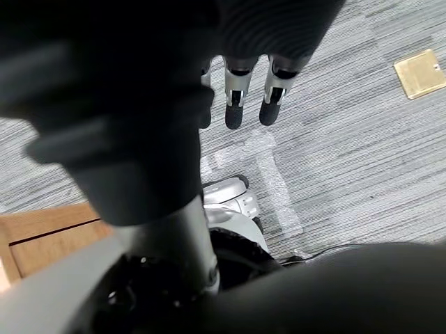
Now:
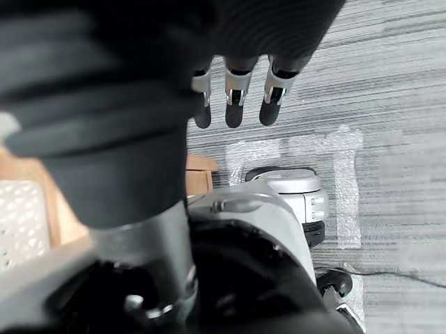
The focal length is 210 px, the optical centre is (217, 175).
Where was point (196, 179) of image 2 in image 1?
hidden
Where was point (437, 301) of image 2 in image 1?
hidden
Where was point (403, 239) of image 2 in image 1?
[333, 213]
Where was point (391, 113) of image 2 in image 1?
[289, 110]
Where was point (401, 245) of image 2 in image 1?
[334, 219]
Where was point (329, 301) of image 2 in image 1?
hidden
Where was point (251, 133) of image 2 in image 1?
hidden
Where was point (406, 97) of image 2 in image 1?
[296, 94]
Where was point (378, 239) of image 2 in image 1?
[314, 219]
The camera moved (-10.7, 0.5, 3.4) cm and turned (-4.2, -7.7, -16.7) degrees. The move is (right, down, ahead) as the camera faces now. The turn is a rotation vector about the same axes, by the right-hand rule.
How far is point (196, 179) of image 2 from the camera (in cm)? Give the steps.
Same point in image 1: hidden, so can't triangulate
Depth by eye ≈ 51.2 cm
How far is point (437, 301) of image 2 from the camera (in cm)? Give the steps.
Same point in image 1: hidden, so can't triangulate
Depth by eye ≈ 53.4 cm
